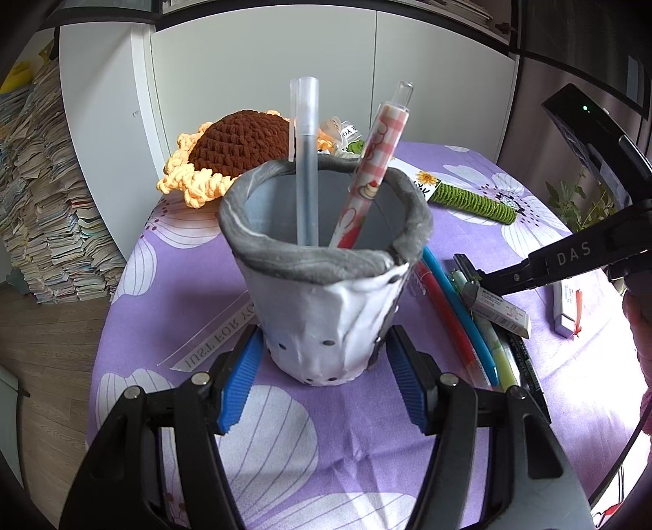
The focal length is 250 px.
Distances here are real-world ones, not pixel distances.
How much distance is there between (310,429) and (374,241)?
100 millimetres

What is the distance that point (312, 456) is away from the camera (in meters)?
0.099

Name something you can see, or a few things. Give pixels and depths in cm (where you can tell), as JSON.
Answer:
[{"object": "pen holder", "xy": [326, 261], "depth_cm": 5.9}, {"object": "frosted clear pen", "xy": [307, 163]}, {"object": "checked pen", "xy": [373, 175], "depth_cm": 8.9}]

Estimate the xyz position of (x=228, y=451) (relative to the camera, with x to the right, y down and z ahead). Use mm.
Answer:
(-52, 97, 97)

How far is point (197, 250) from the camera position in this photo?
0.204 m

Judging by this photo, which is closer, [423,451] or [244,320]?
[423,451]

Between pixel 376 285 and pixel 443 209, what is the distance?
0.767 feet

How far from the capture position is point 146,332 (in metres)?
0.143

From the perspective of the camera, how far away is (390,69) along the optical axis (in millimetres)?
466

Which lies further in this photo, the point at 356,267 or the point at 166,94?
the point at 166,94

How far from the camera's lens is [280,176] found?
0.319ft

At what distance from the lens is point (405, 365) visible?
8.9 centimetres

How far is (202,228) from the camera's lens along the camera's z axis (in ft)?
0.743

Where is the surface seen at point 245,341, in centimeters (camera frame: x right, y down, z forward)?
(-3.5, 3.2, 10.0)

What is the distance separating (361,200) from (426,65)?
670 millimetres

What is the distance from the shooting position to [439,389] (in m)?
0.072

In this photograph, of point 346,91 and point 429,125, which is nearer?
point 346,91

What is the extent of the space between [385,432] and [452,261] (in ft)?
0.498
